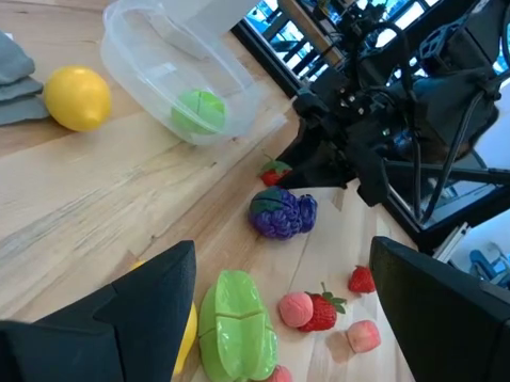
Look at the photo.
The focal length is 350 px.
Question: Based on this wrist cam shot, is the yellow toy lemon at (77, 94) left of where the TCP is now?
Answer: Yes

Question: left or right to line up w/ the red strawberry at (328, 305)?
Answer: Right!

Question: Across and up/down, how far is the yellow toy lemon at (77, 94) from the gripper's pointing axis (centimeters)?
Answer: Go 12.6 cm left and 3.9 cm up.

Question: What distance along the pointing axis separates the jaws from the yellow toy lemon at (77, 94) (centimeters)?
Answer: About 14.2 cm along the axis.

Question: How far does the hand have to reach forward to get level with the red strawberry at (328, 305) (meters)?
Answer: 0.161 m forward.

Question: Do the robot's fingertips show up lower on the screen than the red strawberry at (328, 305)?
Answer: No.

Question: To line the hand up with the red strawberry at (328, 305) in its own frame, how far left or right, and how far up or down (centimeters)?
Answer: It's 6.0 cm right and 14.5 cm down.

